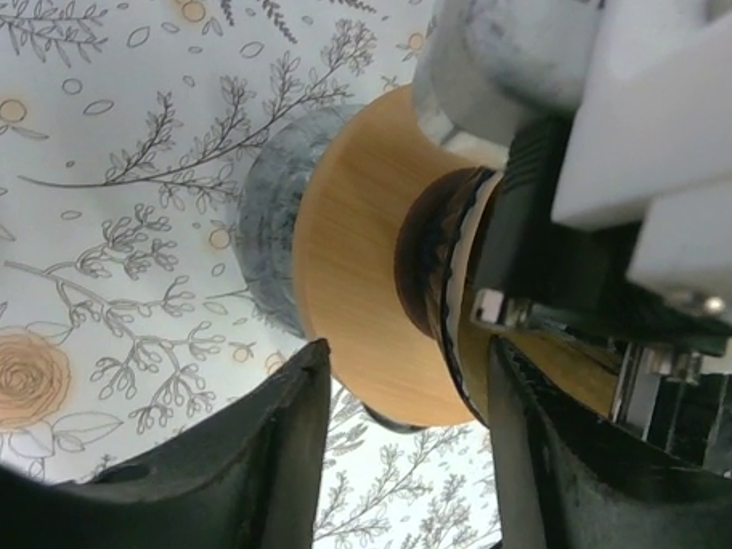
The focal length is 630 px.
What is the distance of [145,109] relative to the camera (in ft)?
0.846

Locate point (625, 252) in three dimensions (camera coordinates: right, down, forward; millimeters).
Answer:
(26, -2, 61)

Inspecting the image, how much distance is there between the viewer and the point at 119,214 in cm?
26.1

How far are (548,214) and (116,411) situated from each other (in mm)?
253

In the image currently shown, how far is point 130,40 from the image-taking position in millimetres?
251

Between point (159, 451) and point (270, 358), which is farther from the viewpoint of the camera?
point (270, 358)

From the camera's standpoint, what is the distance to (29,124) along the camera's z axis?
241 mm

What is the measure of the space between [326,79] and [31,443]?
0.648 ft

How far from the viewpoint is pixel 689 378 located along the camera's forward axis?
9.8cm

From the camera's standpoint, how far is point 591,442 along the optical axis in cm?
9.4

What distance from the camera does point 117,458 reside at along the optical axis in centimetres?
8.3

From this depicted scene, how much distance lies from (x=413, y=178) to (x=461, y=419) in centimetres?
8.4

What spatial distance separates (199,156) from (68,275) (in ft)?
0.231

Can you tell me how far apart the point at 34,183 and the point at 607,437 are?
0.230m

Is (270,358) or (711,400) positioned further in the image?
(270,358)

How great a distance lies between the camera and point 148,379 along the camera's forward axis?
27.8 cm

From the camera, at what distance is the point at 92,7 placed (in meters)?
0.243

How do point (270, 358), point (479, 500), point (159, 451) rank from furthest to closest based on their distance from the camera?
1. point (479, 500)
2. point (270, 358)
3. point (159, 451)

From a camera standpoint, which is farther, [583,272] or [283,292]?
[283,292]

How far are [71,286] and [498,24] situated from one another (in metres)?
0.239

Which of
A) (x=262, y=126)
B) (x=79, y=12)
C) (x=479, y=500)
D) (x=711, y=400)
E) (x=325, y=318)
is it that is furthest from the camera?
(x=479, y=500)

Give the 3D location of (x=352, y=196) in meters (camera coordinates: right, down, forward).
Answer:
(-0.004, -0.023, 0.191)

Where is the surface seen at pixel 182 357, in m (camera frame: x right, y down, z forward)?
(-0.080, 0.036, 0.282)
